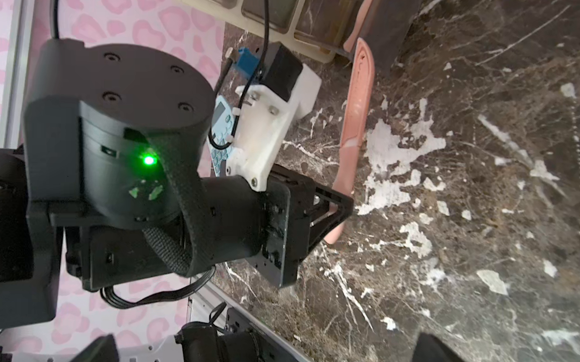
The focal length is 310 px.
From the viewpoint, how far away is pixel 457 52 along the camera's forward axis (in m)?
0.31

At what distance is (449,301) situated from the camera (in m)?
0.29

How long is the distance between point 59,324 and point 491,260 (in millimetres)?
753

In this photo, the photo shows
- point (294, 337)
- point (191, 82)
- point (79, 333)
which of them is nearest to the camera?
point (191, 82)

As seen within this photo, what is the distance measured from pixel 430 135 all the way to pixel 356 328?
21.8 centimetres

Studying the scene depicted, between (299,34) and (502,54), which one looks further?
(299,34)

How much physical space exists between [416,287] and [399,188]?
0.10 meters

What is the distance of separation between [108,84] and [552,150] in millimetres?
299

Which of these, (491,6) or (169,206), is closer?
(169,206)

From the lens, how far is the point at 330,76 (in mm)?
441

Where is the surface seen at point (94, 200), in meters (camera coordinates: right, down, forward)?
(-0.087, 0.008, 0.129)

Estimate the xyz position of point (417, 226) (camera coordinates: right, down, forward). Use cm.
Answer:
(12.6, 4.2, 32.4)

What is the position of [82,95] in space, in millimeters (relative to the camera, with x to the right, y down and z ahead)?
(-74, -28, 103)

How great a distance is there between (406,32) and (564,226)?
21.8 centimetres

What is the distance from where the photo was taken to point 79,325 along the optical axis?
0.62 metres

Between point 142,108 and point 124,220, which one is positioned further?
point 124,220

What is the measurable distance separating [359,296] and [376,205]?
0.10 meters

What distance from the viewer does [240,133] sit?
214 mm

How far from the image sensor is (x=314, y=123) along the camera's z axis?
1.500 feet

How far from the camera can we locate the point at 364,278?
36.8cm

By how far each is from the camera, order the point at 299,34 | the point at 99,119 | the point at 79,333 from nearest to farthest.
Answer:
the point at 99,119 < the point at 299,34 < the point at 79,333

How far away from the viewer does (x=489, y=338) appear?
10.60 inches

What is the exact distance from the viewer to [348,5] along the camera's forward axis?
0.41 meters
